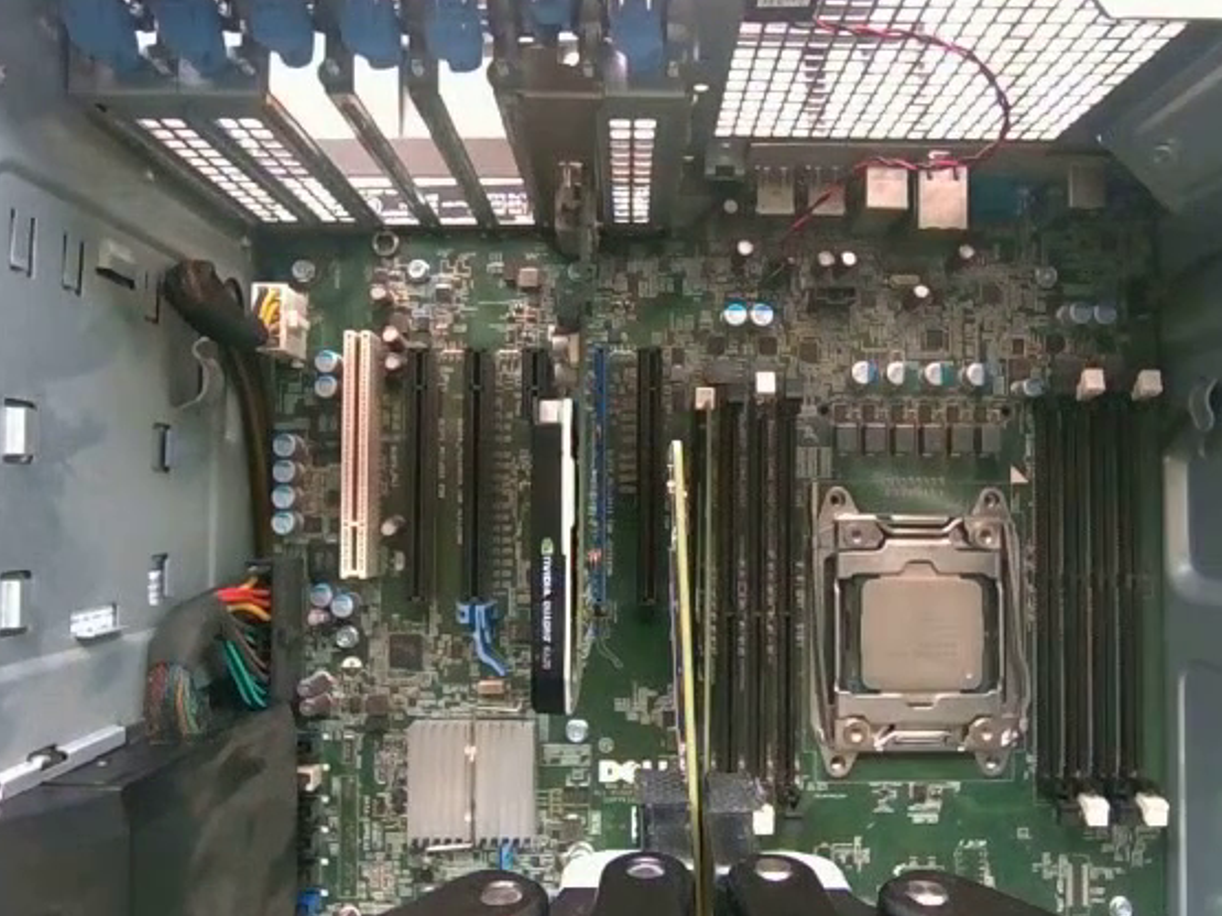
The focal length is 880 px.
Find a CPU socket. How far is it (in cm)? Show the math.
Location: (919, 633)
Edges: (917, 517), (920, 752)
Size in the image = sqrt((920 - 917)**2 + (752 - 517)**2) = 235 px
Real size ~ 8.3 cm
Distance from the camera = focal length * real size / size in the image = 880 * 8.3 / 235 = 31.1 cm
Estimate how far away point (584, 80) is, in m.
0.209
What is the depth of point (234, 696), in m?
0.283
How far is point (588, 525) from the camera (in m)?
0.266
